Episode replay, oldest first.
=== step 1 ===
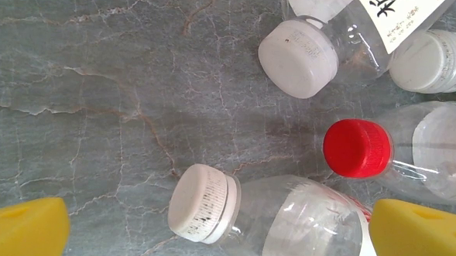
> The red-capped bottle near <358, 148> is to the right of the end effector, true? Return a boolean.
true
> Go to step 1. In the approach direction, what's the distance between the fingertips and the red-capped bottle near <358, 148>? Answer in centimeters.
5.9 centimetres
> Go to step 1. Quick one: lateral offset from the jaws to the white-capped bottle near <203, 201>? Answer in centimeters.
left by 0.6 centimetres
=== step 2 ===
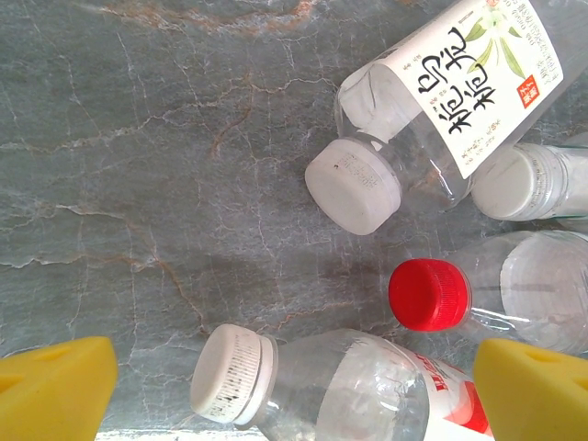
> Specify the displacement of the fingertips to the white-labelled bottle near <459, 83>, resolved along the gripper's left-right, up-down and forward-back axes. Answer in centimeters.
right by 6.7 centimetres, up by 5.9 centimetres and forward by 8.9 centimetres
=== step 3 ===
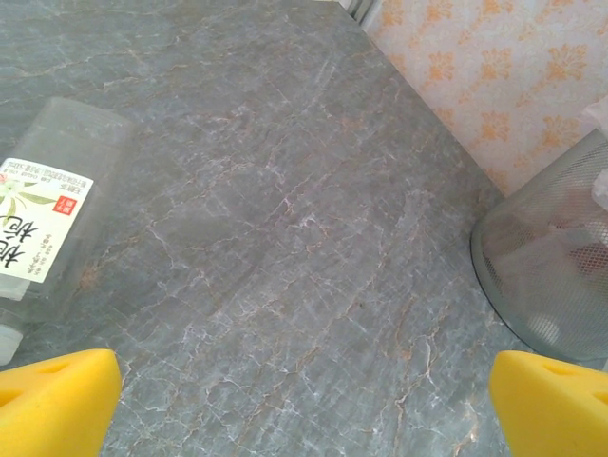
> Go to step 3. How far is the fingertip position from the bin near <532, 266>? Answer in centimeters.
40.0 centimetres
